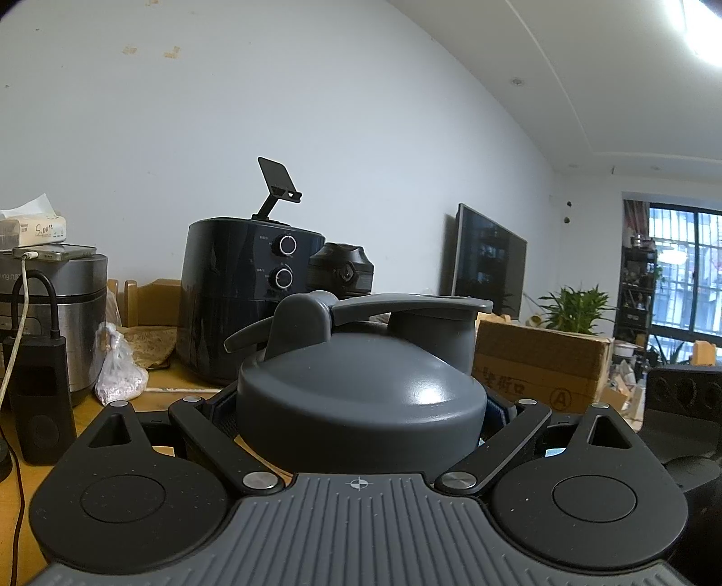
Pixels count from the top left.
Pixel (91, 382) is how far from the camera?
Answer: 0.356 meters from the camera.
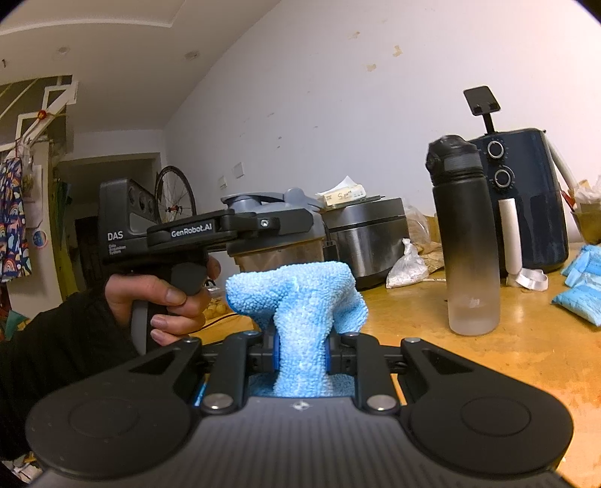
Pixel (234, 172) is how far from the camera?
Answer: 1.836 meters from the camera.
